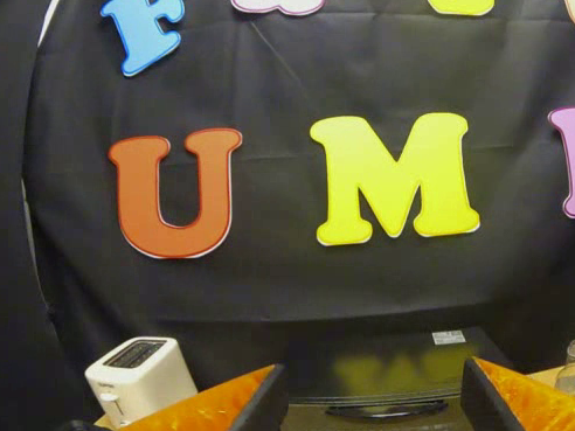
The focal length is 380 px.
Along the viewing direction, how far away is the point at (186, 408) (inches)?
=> Around 4.3 inches
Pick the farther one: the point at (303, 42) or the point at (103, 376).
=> The point at (303, 42)
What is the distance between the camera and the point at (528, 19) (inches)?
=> Around 26.1 inches
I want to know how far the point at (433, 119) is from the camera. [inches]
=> Around 28.2 inches
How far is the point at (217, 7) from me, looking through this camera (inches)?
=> Around 30.4 inches
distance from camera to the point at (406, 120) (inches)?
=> Around 28.8 inches
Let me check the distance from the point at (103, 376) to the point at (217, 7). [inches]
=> Around 35.3 inches
